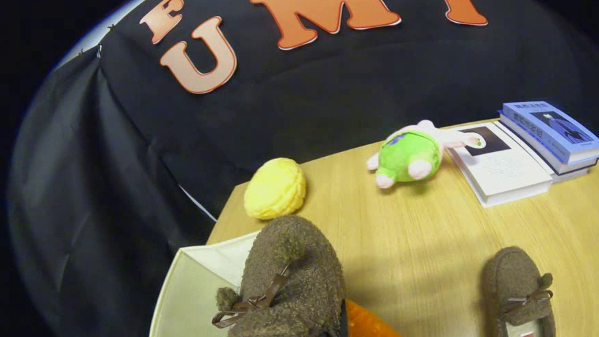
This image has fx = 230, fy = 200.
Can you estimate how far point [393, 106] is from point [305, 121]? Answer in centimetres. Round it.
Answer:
29 cm.
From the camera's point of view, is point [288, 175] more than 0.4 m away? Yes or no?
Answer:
Yes.
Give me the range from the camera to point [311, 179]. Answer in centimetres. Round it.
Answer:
62 cm.
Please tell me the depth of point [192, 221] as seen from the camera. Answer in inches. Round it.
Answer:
37 in.
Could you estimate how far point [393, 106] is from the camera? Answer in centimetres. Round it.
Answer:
64 cm.
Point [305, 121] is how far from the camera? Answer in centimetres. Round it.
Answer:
74 cm.
